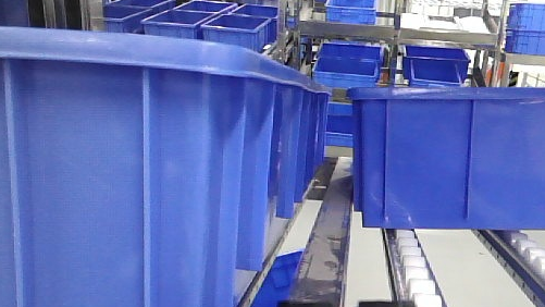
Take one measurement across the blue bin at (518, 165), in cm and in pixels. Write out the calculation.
Real size ~ 16.4 cm
Edges: (517, 228), (520, 88)
Size in pixels = sqrt((520 - 517)**2 + (228 - 88)**2) = 140 px
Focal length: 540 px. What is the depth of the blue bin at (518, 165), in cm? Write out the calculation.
Depth = focal length * real size / size in pixels = 540 * 16.4 / 140 = 63.3 cm
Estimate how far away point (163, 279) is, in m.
0.276
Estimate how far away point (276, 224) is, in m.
0.601
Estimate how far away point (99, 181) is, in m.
0.261
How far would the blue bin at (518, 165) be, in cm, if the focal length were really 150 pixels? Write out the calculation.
Depth = focal length * real size / size in pixels = 150 * 16.4 / 140 = 17.6 cm
